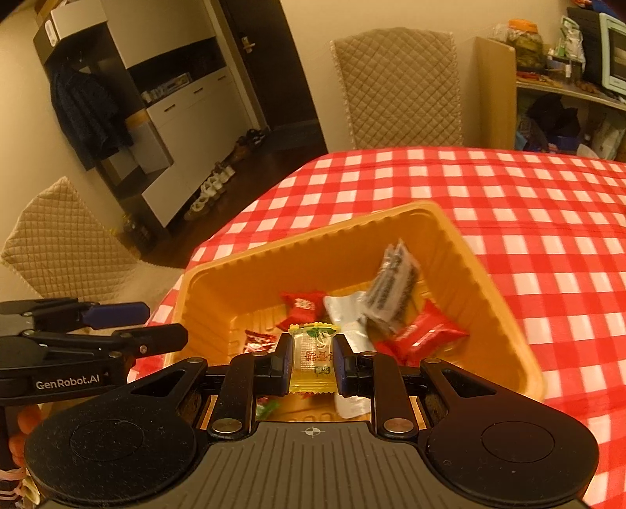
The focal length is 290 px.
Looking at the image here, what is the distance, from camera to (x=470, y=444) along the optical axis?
47 millimetres

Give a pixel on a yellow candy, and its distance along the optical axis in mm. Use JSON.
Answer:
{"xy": [313, 352], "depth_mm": 134}

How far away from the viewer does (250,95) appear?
2.607 meters

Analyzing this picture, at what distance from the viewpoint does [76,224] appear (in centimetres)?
86.9

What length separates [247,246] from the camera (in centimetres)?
40.7

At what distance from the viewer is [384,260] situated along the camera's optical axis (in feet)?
0.913

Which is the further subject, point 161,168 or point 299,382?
point 161,168

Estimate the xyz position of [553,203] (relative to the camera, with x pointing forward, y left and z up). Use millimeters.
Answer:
(301, -339, 96)

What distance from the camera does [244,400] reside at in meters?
0.068

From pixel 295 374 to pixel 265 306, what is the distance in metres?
0.195

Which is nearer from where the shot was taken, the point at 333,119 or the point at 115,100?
the point at 333,119

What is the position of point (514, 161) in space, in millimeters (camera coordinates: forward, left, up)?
(384, -342, 185)

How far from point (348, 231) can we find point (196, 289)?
0.168 metres

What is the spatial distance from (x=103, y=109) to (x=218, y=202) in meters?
1.173

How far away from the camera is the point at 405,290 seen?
0.259 meters

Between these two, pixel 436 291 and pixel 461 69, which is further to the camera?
pixel 461 69

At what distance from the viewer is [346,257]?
29.2 cm

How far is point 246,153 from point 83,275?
2010 mm

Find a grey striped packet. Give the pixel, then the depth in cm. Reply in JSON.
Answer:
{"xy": [391, 289], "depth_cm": 25.1}
